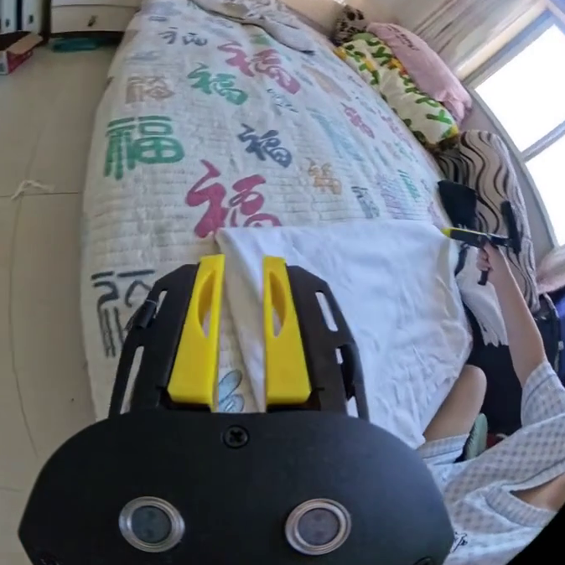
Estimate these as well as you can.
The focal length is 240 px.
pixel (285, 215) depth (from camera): 28 cm
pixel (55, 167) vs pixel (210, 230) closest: pixel (210, 230)
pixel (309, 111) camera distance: 41 cm
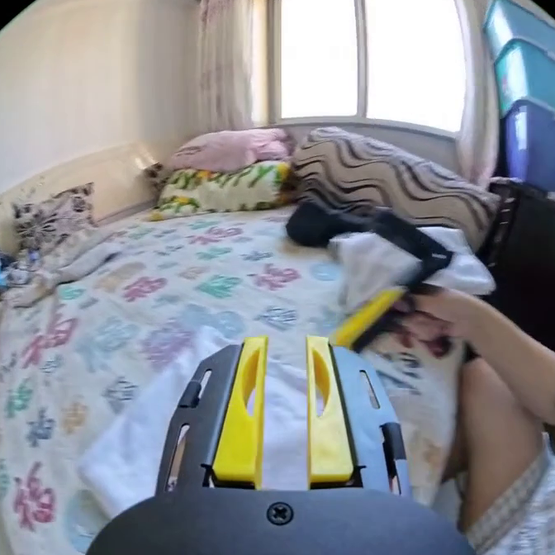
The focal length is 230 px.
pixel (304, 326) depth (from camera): 42 cm
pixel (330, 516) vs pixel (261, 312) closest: pixel (330, 516)
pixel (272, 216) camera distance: 111 cm
